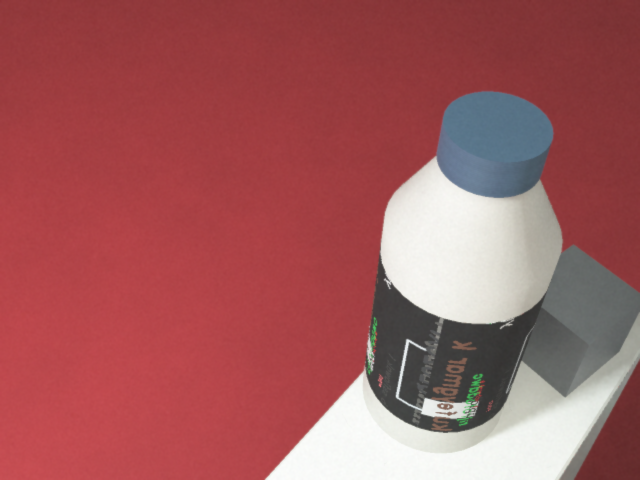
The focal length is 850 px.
The z-distance from the camera to point column 468, row 467 is 306 millimetres.
From the viewpoint of this photo, the bottle near column 462, row 276 is 241 millimetres away.
Measured in 3D, the distance from the bottle near column 462, row 276 to the cube near column 580, row 321 is 89 millimetres.
In the depth comparison of the cube near column 580, row 321 and point column 479, row 332, the closer one is point column 479, row 332.
Comparing point column 571, row 471 with point column 513, row 142, the nearer to the camera is point column 513, row 142.
Seen from the camera, point column 469, row 175 lies at a depth of 228 millimetres.
Relative to the camera, point column 478, row 443 sits at a depth of 313 millimetres.
